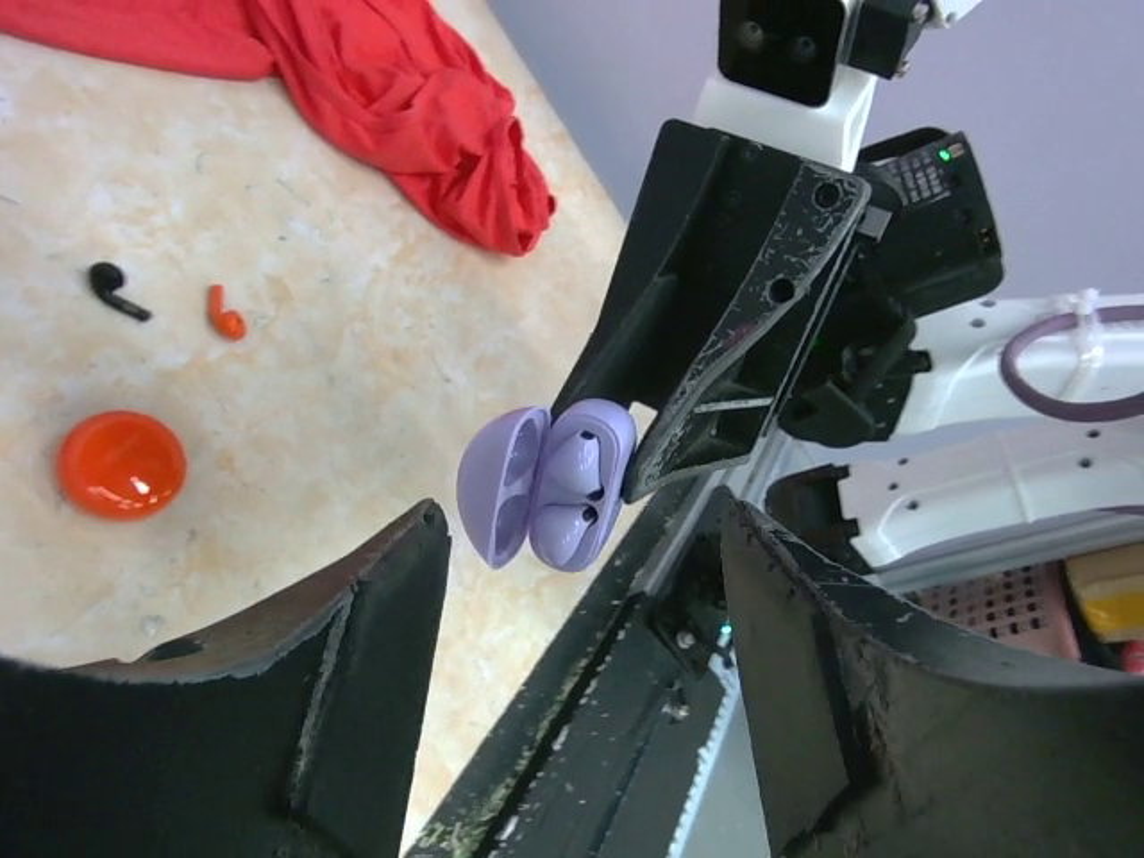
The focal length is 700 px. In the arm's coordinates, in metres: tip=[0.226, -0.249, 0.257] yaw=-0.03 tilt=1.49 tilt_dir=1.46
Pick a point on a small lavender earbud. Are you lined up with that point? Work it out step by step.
Small lavender earbud: pixel (574, 465)
Where the gripper would land if lowered vertically: (207, 704)
Error right in the image ≈ 0.009 m
Error up in the image ≈ 0.023 m
Image right, in the arm's axes = (cos(yaw), sin(yaw)) = (cos(-0.03), sin(-0.03)) = (1.000, -0.030)
Image up, in the arm's axes = (-sin(yaw), cos(yaw)) = (0.030, 1.000)
Move = error right * image right + error up * image up = 0.009 * (1.000, -0.030) + 0.023 * (0.030, 1.000) = (0.010, 0.023) m
Goal = tip + move = (0.226, -0.249) + (0.010, 0.023) = (0.236, -0.226) m
Length of the move = sqrt(0.010^2 + 0.023^2) = 0.025 m
Lined up (within 0.02 m)? 0.025 >= 0.02, so no
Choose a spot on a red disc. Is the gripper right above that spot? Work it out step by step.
Red disc: pixel (120, 465)
Where the gripper would land if lowered vertically: (207, 704)
Error right in the image ≈ -0.068 m
Error up in the image ≈ 0.082 m
Image right, in the arm's axes = (cos(yaw), sin(yaw)) = (cos(-0.03), sin(-0.03)) = (1.000, -0.030)
Image up, in the arm's axes = (-sin(yaw), cos(yaw)) = (0.030, 1.000)
Move = error right * image right + error up * image up = -0.068 * (1.000, -0.030) + 0.082 * (0.030, 1.000) = (-0.066, 0.084) m
Goal = tip + move = (0.226, -0.249) + (-0.066, 0.084) = (0.160, -0.165) m
Length of the move = sqrt((-0.066)^2 + 0.084^2) = 0.107 m
Lined up (within 0.02 m)? 0.107 >= 0.02, so no
